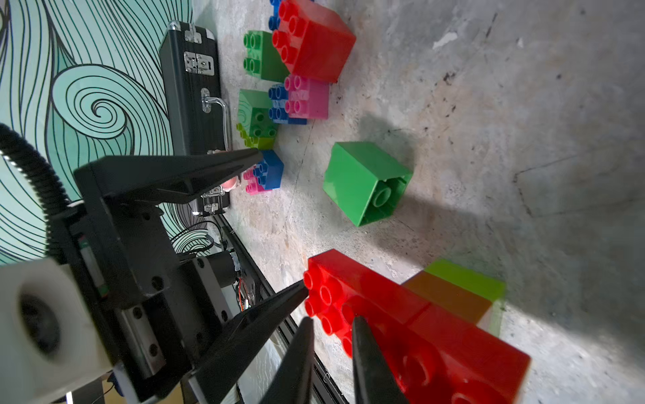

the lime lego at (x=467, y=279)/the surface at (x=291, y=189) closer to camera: lime lego at (x=467, y=279)
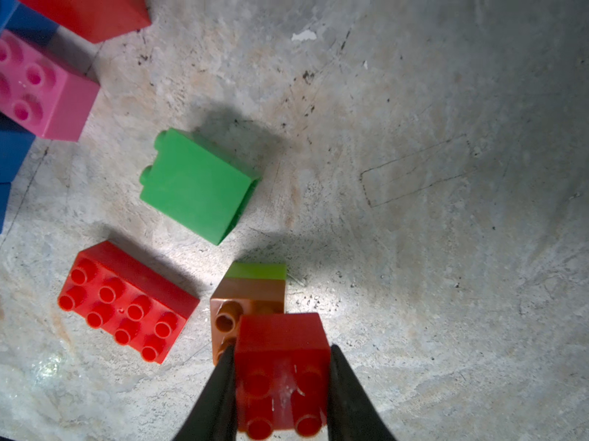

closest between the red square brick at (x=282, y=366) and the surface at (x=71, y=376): red square brick at (x=282, y=366)
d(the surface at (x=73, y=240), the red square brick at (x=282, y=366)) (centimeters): 13.9
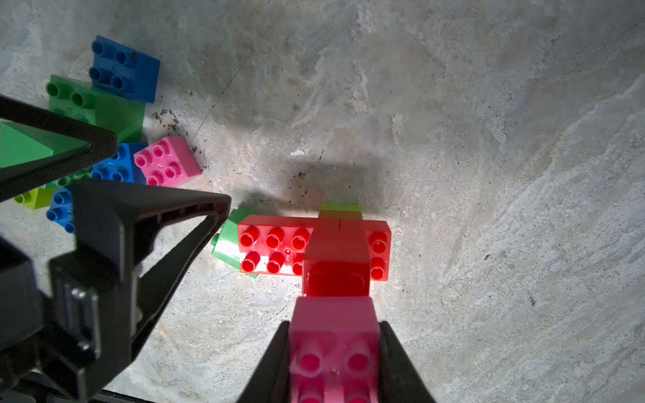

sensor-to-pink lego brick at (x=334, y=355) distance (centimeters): 8.1
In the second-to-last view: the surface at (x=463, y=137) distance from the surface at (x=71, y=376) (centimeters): 26.7
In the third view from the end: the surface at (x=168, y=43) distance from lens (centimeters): 35.2
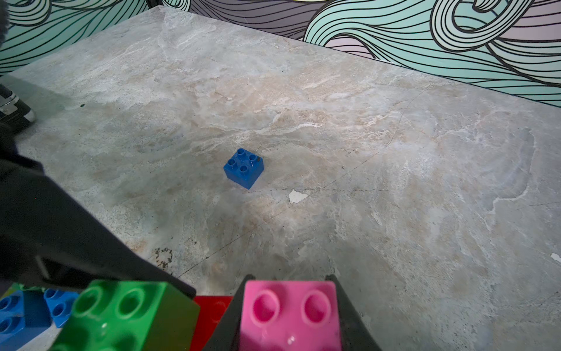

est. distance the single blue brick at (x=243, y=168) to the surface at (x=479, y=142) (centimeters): 31.5
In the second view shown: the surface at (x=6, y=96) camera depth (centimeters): 10.0
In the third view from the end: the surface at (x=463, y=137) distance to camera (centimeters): 12.9
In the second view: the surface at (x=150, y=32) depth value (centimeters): 11.5
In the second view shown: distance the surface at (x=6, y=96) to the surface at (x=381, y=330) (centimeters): 21.6
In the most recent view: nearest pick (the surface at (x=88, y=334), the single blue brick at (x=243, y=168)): surface at (x=88, y=334)
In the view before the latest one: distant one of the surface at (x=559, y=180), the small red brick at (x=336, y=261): surface at (x=559, y=180)
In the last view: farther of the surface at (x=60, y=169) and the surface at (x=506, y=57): surface at (x=506, y=57)
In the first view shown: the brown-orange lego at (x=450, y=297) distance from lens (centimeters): 9.7
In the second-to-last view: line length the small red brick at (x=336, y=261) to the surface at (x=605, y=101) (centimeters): 23.3
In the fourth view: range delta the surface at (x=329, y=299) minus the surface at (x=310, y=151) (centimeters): -18.9
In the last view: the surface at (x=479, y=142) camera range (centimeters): 26.8
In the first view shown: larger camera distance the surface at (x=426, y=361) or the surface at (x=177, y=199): surface at (x=177, y=199)
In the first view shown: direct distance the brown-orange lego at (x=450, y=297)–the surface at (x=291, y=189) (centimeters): 18.0
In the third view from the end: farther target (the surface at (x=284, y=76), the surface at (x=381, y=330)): surface at (x=381, y=330)
